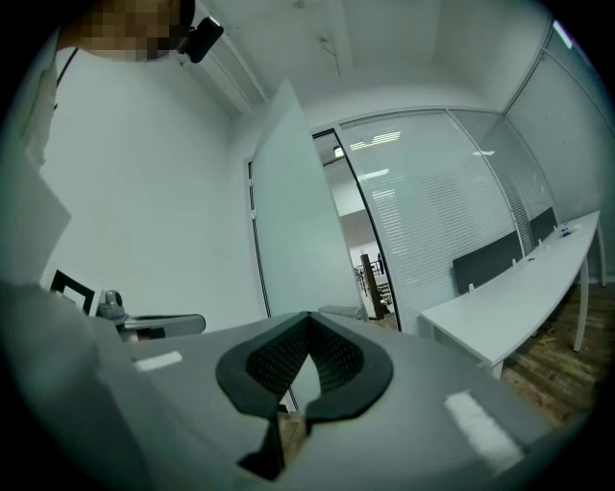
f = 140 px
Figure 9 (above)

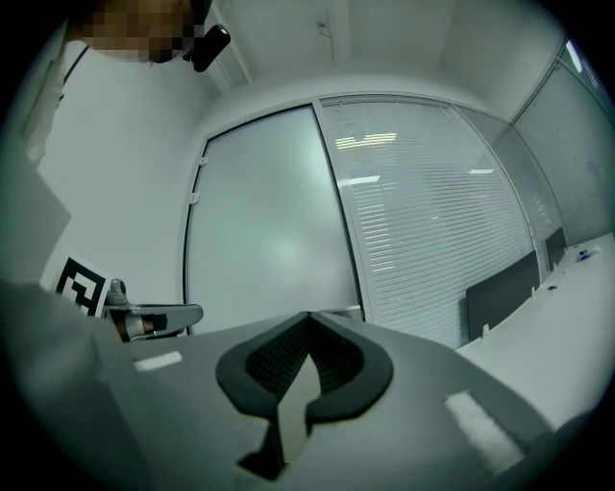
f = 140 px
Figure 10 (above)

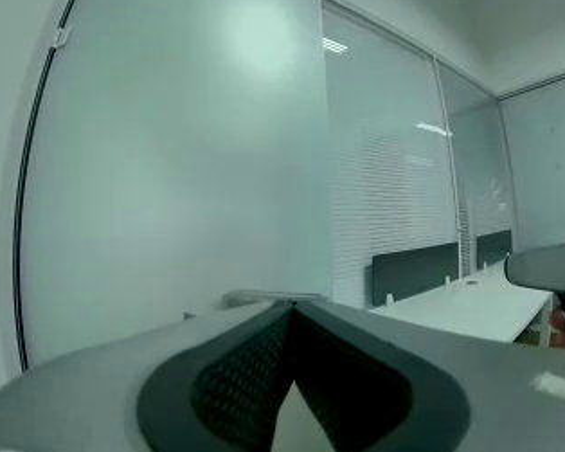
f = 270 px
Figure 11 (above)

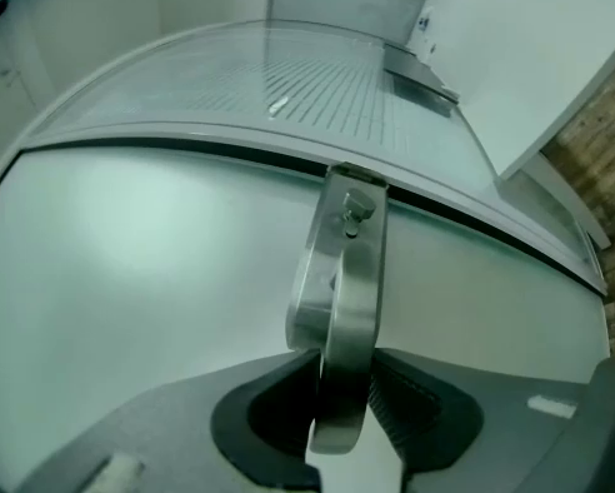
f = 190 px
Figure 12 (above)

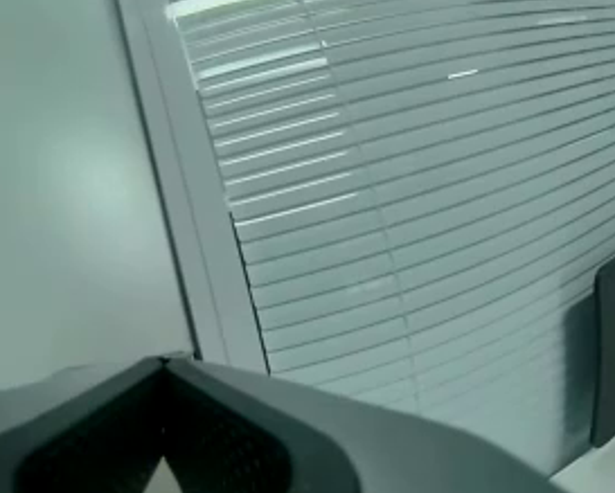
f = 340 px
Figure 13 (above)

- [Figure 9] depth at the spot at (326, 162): 1065 millimetres
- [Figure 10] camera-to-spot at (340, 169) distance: 616 millimetres
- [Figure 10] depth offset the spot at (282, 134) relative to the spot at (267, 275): 192 millimetres
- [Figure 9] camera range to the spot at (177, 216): 735 millimetres
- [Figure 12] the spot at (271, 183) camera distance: 204 millimetres
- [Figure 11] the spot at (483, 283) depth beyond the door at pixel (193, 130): 537 millimetres
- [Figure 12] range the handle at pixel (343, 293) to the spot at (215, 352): 110 millimetres
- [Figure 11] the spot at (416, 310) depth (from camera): 1108 millimetres
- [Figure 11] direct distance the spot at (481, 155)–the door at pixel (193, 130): 2130 millimetres
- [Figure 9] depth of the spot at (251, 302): 992 millimetres
